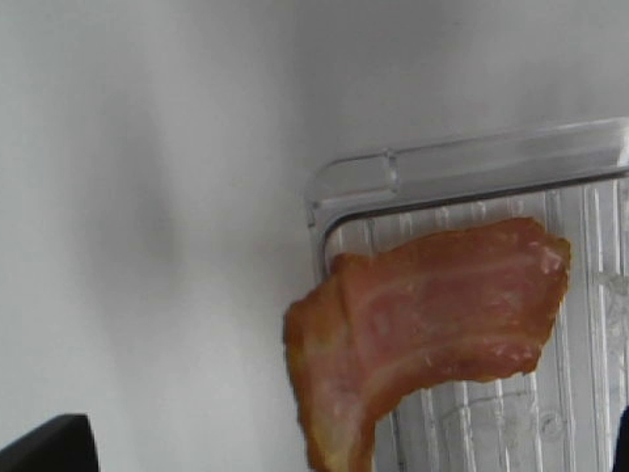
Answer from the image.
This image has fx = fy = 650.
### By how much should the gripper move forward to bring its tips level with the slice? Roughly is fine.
Ignoring sideways offset, the slice is ahead of the fingertips along the approach axis by 8 cm.

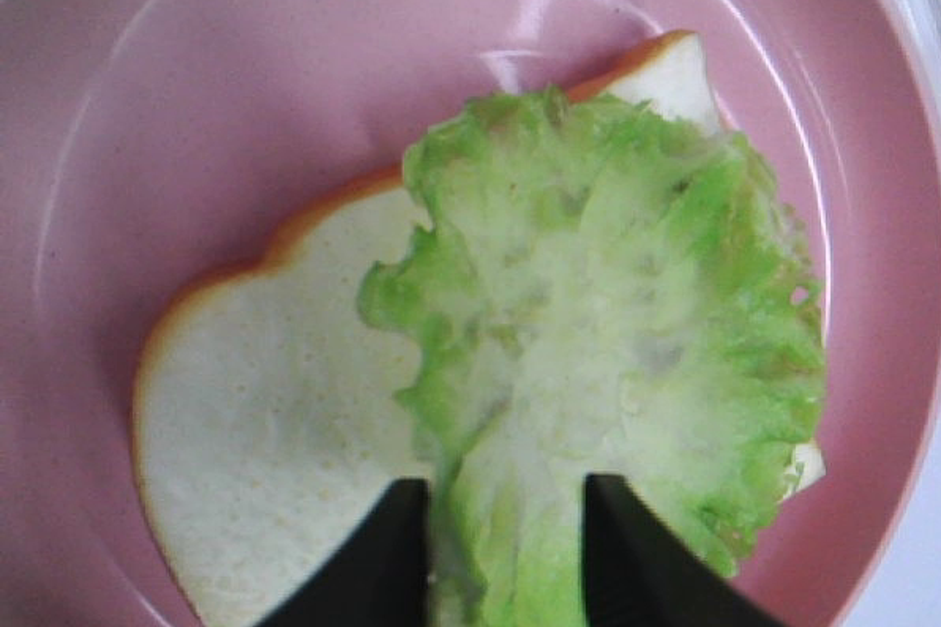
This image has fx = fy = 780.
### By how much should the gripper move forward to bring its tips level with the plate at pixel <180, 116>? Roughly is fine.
Ignoring sideways offset, the plate is ahead of the fingertips along the approach axis by 4 cm.

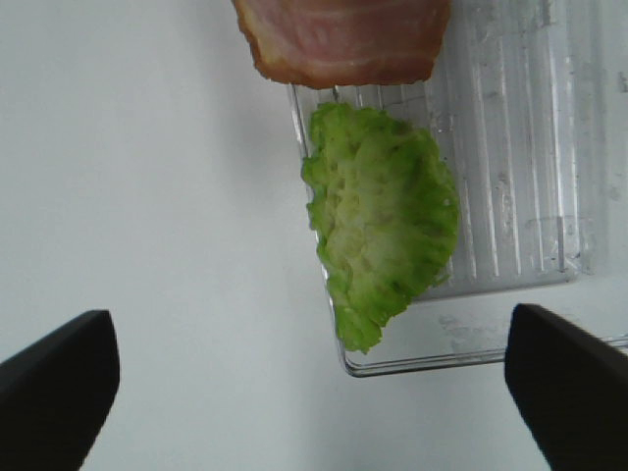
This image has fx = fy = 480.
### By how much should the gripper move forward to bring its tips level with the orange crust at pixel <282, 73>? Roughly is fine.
Ignoring sideways offset, the orange crust at pixel <282, 73> is ahead of the fingertips along the approach axis by 7 cm.

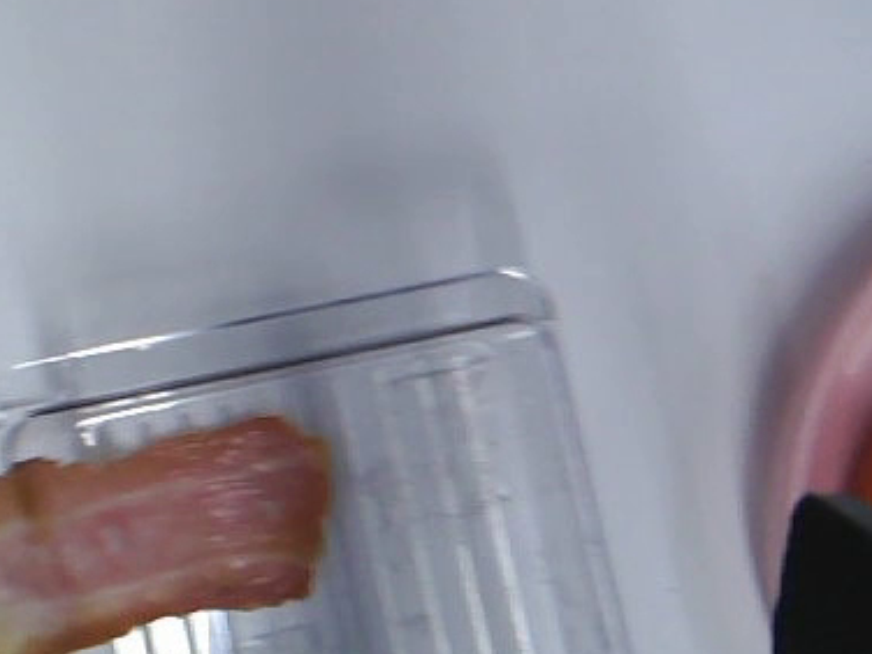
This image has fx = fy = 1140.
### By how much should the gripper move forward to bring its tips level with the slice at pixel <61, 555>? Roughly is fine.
Ignoring sideways offset, the slice at pixel <61, 555> is ahead of the fingertips along the approach axis by 13 cm.

